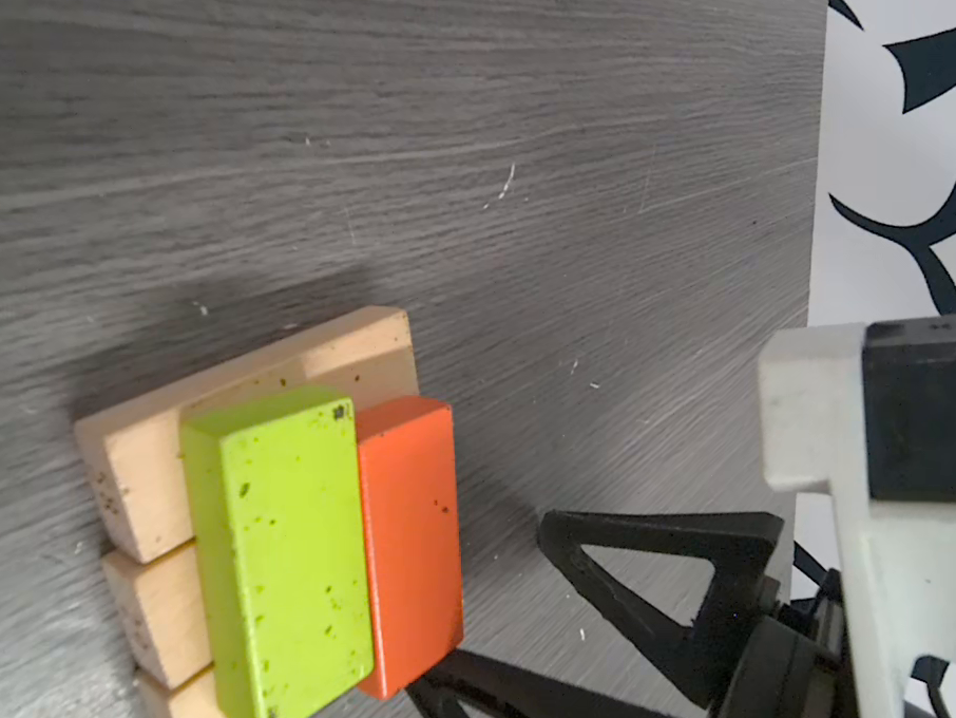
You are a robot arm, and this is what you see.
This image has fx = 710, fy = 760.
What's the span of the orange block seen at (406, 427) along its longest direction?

6.2 cm

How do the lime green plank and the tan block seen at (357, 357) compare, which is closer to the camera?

the lime green plank

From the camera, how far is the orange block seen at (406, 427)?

15.4 cm

